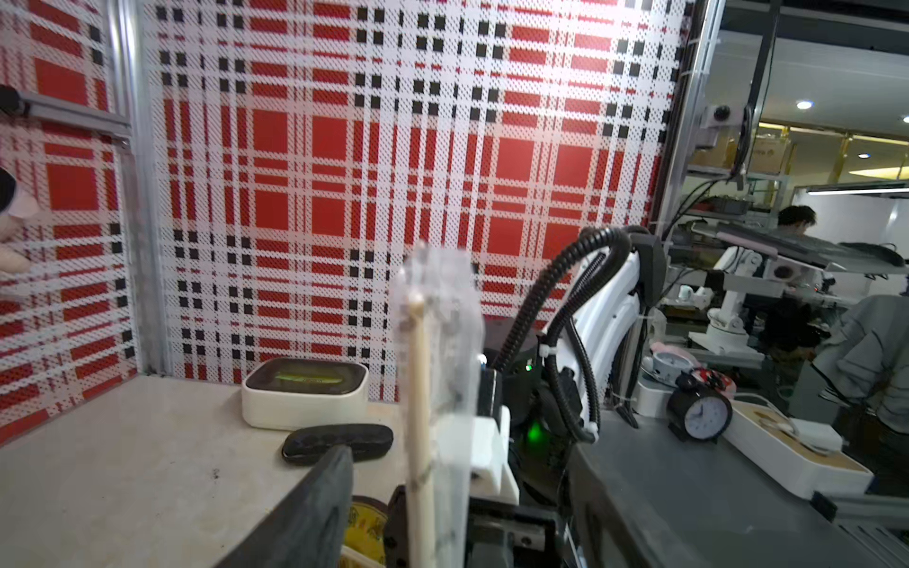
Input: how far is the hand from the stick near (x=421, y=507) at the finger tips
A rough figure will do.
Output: The stick near (x=421, y=507) sits 3 cm from the gripper's fingertips.
